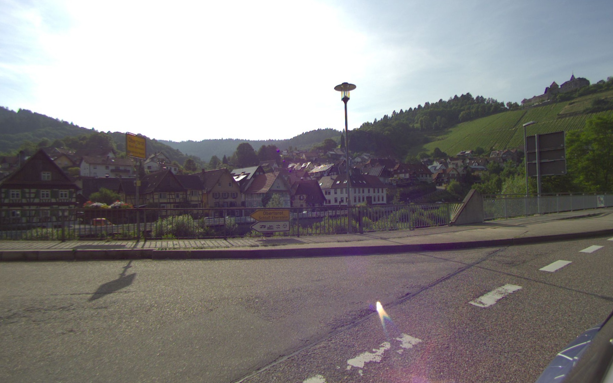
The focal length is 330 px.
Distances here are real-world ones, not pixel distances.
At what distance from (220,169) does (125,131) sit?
70.6 metres

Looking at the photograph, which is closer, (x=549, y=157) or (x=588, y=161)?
(x=549, y=157)

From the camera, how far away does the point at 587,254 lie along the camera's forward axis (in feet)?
25.6

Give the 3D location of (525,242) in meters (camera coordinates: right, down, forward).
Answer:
(6.22, 1.39, 9.52)

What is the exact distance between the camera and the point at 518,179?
4061cm

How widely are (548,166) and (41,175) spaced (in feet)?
207

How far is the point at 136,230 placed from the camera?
1869 inches

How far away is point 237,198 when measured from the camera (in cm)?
7878

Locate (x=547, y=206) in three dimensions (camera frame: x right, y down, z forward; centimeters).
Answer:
(1360, 79, 1892)

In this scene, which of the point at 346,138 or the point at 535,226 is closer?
the point at 346,138

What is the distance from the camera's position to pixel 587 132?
40150mm

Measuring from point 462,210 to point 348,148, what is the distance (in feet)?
19.6

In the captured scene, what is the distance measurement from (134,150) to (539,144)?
2095 centimetres

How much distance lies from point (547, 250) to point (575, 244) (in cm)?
147

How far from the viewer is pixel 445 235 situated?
33.0 feet

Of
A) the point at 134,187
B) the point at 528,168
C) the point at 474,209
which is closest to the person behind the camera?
the point at 474,209

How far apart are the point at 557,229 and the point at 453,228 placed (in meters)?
3.16

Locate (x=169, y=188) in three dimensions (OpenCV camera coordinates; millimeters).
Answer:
(-27279, -463, 65511)

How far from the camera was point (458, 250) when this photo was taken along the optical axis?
337 inches

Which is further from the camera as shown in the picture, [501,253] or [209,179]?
[209,179]

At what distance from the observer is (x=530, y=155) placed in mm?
20002

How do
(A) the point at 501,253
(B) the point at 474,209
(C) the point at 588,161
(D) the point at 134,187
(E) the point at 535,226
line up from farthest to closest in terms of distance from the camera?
1. (D) the point at 134,187
2. (C) the point at 588,161
3. (B) the point at 474,209
4. (E) the point at 535,226
5. (A) the point at 501,253

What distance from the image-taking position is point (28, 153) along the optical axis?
164ft
